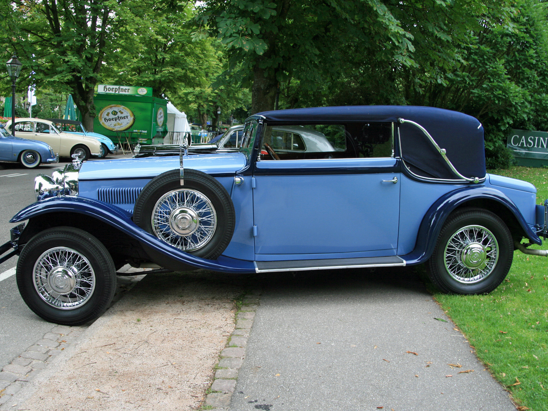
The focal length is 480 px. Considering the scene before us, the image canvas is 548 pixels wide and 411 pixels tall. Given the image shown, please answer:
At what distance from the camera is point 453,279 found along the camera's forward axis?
477 centimetres

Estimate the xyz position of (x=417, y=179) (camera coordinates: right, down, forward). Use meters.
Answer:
(1.41, -0.26, 4.71)

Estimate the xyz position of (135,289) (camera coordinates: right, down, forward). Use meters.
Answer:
(-1.47, 0.89, 5.07)

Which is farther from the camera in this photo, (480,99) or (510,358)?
(480,99)

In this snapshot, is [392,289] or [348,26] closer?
[392,289]

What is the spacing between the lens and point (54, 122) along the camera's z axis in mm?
22180

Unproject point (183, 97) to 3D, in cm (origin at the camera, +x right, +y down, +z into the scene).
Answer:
(-758, -902, 3992)

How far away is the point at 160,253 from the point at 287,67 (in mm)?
7502

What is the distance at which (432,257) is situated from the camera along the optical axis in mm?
4691

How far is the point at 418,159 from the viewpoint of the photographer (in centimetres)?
472

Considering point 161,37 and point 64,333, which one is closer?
point 64,333

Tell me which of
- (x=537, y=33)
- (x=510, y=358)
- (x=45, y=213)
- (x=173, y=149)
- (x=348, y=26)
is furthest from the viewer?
(x=537, y=33)

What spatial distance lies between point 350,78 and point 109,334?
50.4ft

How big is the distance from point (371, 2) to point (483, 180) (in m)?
4.76

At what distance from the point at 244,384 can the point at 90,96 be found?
24.8 metres

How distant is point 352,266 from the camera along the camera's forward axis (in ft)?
14.8

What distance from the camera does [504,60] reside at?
16.8 meters

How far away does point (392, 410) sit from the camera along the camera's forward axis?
2.82 m

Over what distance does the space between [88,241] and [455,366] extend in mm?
3034

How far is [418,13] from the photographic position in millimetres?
10054

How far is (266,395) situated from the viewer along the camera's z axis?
2984 millimetres

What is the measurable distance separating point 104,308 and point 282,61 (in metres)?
7.60

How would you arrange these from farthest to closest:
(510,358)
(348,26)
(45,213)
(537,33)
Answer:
1. (537,33)
2. (348,26)
3. (45,213)
4. (510,358)
